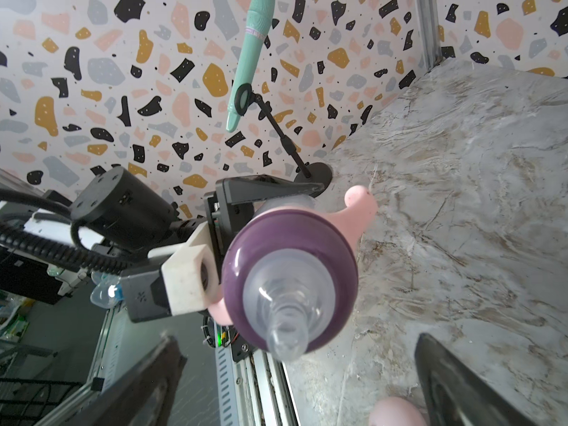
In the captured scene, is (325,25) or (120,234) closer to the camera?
(120,234)

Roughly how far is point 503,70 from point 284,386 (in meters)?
0.760

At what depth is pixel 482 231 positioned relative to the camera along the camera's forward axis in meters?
0.355

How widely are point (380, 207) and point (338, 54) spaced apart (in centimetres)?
40.2

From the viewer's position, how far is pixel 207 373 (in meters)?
0.498

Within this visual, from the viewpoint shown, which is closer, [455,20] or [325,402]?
[325,402]

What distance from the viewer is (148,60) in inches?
20.84

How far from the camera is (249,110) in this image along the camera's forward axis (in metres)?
0.636

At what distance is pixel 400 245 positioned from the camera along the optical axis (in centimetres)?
41.8

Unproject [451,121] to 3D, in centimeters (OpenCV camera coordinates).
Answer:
(37.1, -18.9, 50.3)

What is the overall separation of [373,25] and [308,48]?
18.1 cm

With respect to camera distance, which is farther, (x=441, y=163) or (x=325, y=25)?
(x=325, y=25)

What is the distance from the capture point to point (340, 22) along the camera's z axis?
1.889ft

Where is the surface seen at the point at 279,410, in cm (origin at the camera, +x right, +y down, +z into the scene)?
(-0.6, 29.6, 38.6)

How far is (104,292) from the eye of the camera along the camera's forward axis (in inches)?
32.80

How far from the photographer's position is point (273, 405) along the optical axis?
39.5cm

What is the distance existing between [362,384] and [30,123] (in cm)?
78.3
